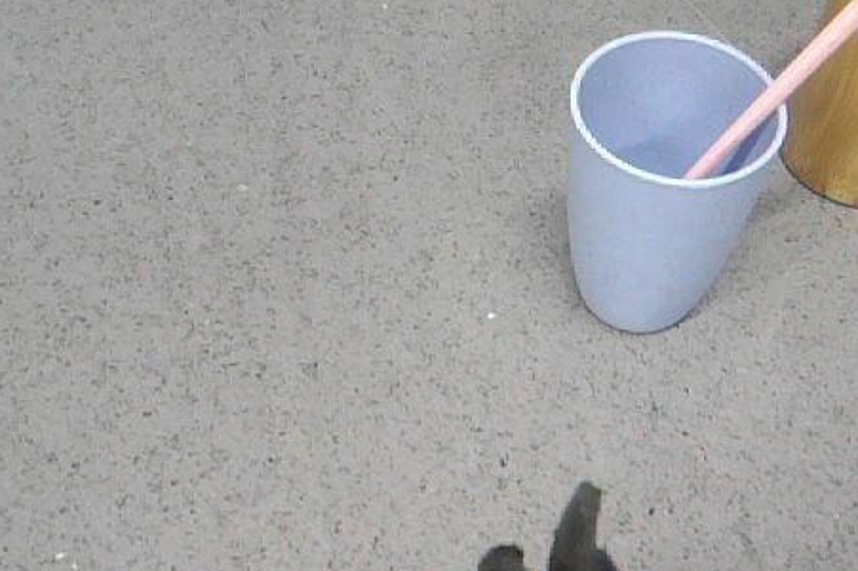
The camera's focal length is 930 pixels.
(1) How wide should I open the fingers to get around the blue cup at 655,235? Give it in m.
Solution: 0.071 meters.
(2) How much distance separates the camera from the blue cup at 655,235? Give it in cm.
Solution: 34.0 centimeters.
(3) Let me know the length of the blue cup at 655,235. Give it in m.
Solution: 0.115 meters.
